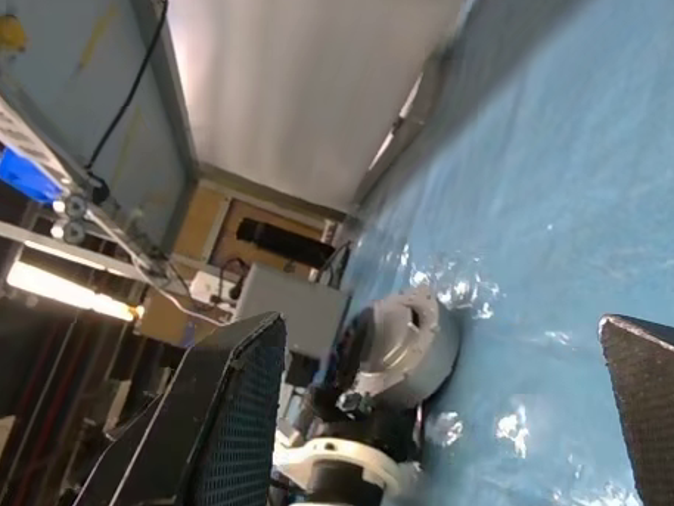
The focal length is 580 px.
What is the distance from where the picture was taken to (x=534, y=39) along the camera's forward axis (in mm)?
472

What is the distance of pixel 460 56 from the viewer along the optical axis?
756 millimetres

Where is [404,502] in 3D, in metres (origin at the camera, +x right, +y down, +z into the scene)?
(0.046, 0.168, 0.385)

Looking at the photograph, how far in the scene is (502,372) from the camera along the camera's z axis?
12.34 inches

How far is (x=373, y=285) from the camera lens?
799mm

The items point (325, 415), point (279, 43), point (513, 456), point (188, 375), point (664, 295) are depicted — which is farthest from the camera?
point (279, 43)

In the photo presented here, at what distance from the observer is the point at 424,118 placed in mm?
873

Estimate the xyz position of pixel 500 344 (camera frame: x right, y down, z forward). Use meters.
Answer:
(0.094, 0.053, 0.328)

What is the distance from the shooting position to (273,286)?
0.91 metres

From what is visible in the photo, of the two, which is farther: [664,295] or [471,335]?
[471,335]

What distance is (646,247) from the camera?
0.23m

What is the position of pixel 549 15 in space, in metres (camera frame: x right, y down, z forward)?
(0.169, -0.189, 0.459)

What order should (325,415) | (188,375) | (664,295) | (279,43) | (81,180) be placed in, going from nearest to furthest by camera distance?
(188,375) → (664,295) → (325,415) → (81,180) → (279,43)

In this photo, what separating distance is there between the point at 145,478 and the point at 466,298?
37.1 centimetres

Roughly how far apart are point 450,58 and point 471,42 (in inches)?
4.32

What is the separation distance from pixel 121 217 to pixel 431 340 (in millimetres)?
691

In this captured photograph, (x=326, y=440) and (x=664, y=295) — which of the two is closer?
(x=664, y=295)

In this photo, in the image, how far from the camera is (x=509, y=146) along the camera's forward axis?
17.30 inches

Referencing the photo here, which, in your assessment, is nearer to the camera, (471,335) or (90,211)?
(471,335)

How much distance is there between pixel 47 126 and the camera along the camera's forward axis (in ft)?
1.93

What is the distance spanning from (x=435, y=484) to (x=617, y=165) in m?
0.21

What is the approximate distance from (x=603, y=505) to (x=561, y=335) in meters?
0.09

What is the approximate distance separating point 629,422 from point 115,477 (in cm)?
7.8
